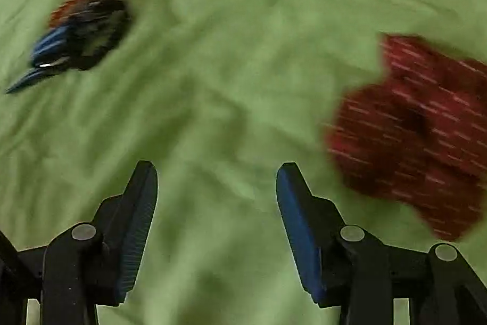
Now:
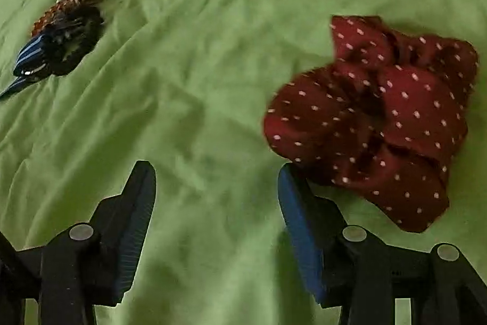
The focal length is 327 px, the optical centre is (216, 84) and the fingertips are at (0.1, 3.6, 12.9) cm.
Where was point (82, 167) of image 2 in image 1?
[115, 169]
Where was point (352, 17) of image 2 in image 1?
[398, 36]
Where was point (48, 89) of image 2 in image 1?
[68, 84]
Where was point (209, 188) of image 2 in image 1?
[258, 197]
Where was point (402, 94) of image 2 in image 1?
[447, 115]
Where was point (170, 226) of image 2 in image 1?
[218, 235]
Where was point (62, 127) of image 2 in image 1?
[91, 125]
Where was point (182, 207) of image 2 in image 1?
[230, 215]
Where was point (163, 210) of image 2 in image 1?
[208, 217]
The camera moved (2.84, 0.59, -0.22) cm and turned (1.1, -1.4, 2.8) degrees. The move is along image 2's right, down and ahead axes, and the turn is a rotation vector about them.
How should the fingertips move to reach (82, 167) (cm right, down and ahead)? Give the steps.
In image 1: (115, 169)
Lens distortion: too large to triangulate
Depth ~ 17.5 cm
Right of the camera ~ -7.8 cm
Down from the camera ~ 4.8 cm
From the fingertips = (right, down, depth) - fingertips = (-7.8, 4.8, 17.5) - (0.1, 3.6, 12.9) = (-7.9, 1.2, 4.6) cm
Is that point where the fingertips would close? no
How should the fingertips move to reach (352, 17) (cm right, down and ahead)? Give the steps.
In image 1: (398, 36)
Lens distortion: too large to triangulate
Depth ~ 13.5 cm
Right of the camera ~ 6.1 cm
Down from the camera ~ -3.0 cm
From the fingertips = (right, down, depth) - fingertips = (6.1, -3.0, 13.5) - (0.1, 3.6, 12.9) = (6.0, -6.6, 0.6) cm
Is that point where the fingertips would close? no
